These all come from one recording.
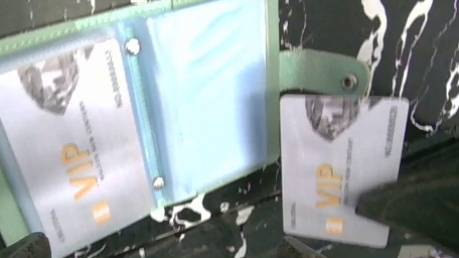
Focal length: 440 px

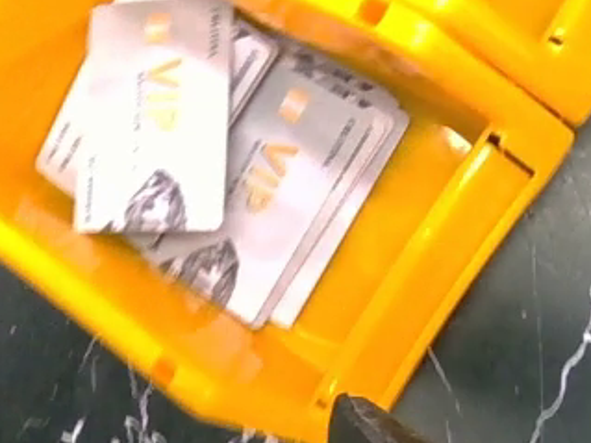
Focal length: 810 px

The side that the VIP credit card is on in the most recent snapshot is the left.
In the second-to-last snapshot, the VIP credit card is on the right.
